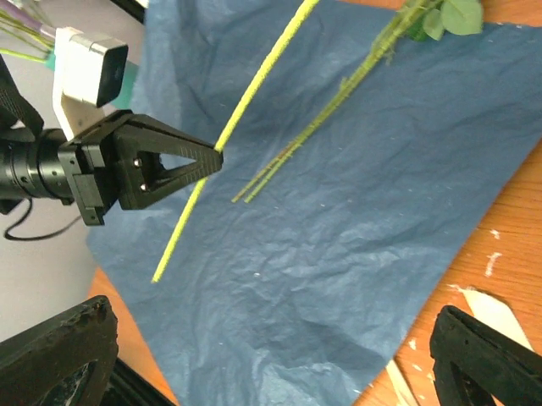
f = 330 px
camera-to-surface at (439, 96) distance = 31.9 centimeters.
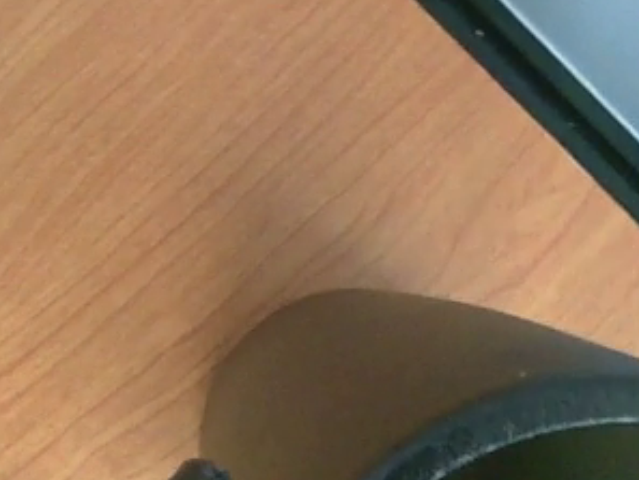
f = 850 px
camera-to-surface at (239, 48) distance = 30.0 centimeters.
